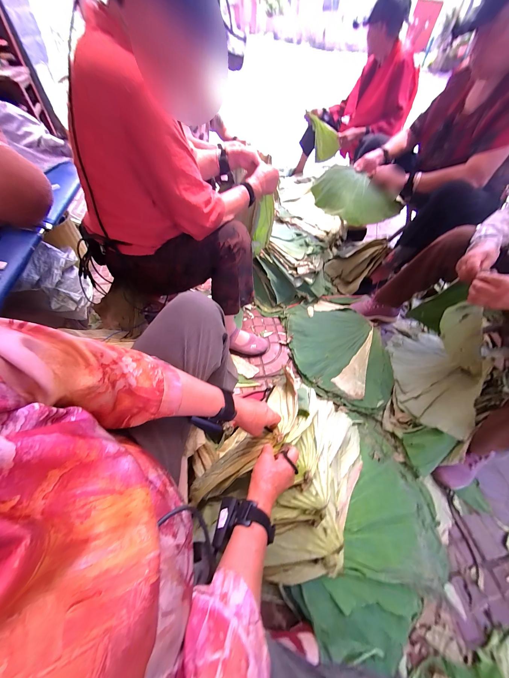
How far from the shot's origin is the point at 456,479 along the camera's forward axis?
0.629 meters

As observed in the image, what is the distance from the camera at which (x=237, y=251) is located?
643mm

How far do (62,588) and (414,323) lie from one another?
4.071 ft

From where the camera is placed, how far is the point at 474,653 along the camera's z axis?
47.3 centimetres

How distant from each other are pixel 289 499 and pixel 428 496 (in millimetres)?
451

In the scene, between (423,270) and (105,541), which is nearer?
(105,541)

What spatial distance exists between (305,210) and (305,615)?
59.56 inches

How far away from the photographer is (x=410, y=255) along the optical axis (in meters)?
0.934

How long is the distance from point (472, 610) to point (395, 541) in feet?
0.762

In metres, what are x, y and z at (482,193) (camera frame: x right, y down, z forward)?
(0.827, -0.528, 0.803)

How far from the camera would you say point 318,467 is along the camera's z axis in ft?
1.681

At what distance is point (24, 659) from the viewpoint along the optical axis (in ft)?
0.384

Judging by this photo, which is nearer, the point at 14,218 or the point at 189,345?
the point at 189,345

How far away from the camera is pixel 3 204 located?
1.821ft

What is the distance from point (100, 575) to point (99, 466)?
7.7cm

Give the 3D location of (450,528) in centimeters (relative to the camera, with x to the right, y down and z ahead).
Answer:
(52.7, 51.2, 59.7)

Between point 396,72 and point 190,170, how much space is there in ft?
5.761

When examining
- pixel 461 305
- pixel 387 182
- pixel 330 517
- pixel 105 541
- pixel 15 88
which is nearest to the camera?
pixel 105 541

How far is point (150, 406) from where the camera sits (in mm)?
315

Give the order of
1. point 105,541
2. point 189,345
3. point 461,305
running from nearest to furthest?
1. point 105,541
2. point 189,345
3. point 461,305

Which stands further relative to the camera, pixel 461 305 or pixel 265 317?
pixel 265 317

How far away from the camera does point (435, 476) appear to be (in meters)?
0.650

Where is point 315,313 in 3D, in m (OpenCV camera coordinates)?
(0.274, -0.114, 0.995)
